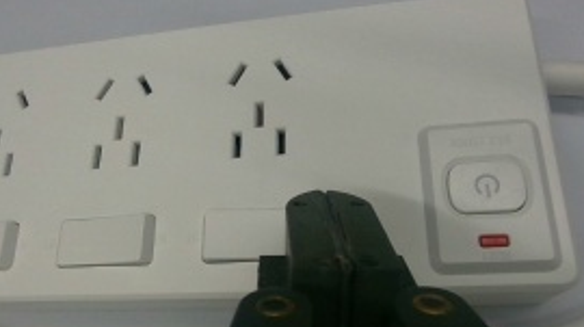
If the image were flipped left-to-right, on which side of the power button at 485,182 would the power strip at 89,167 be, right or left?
Right.
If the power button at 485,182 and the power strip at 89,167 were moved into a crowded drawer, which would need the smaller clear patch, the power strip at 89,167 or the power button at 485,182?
The power button.
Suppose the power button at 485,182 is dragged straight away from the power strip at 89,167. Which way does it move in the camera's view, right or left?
Right.
